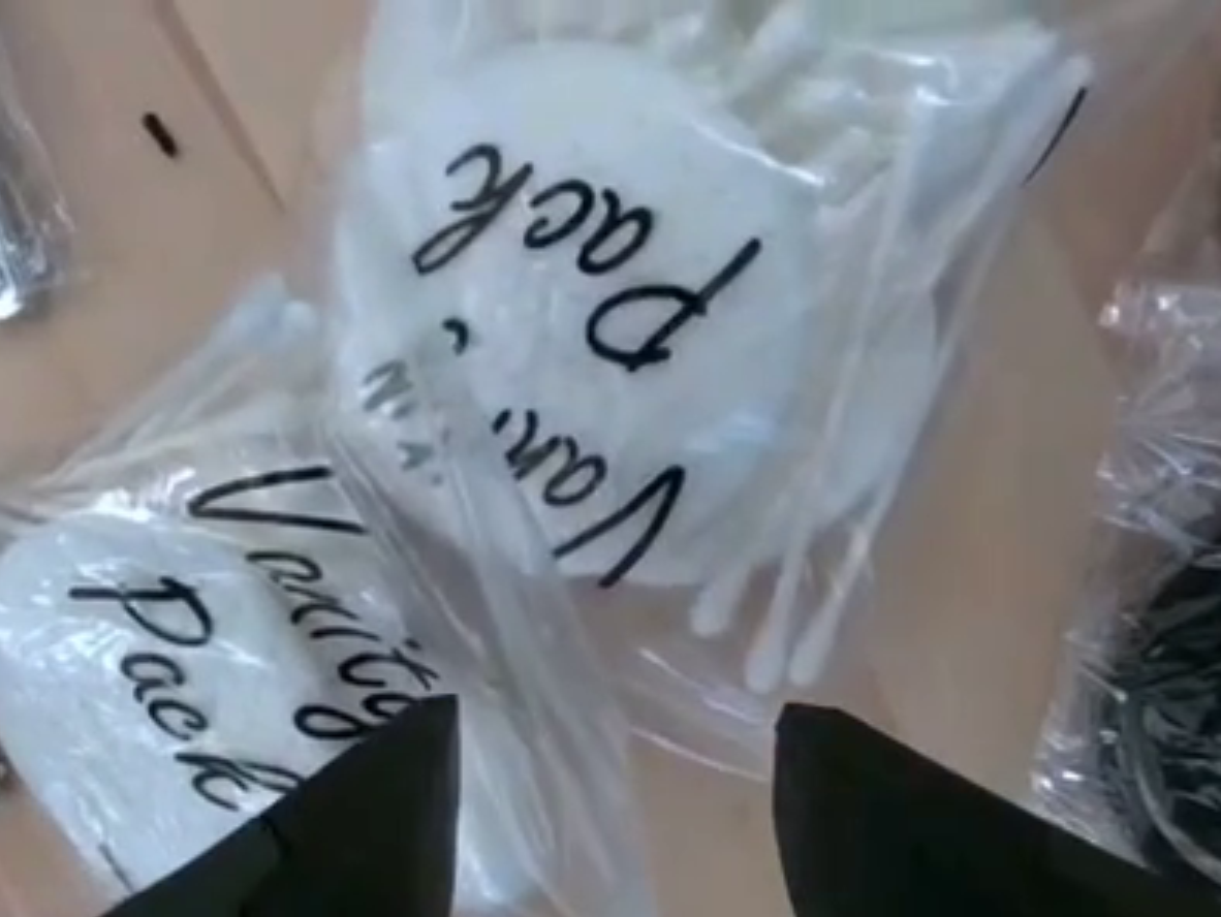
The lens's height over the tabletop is 0.142 meters.
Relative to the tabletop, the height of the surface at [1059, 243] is 0.000 meters.
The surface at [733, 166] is 0.031 meters above the tabletop.
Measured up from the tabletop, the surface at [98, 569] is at 0.029 meters.
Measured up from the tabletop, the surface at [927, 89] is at 0.025 meters.
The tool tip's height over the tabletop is 0.040 meters.
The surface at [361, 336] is 0.024 meters above the tabletop.
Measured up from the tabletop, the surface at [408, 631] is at 0.029 meters.
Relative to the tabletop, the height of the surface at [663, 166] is 0.031 meters.
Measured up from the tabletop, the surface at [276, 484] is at 0.028 meters.
